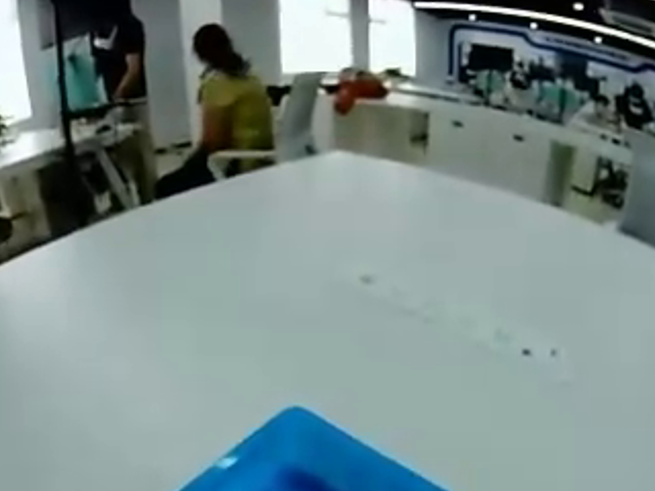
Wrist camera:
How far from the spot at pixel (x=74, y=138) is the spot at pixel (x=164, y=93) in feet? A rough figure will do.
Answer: Looks like 9 feet.
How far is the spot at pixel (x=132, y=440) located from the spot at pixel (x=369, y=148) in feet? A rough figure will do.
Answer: Estimated: 11 feet.
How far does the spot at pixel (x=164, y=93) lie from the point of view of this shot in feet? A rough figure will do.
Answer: It's about 14 feet away.
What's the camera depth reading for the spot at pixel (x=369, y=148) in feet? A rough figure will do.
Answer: About 11 feet from the camera.
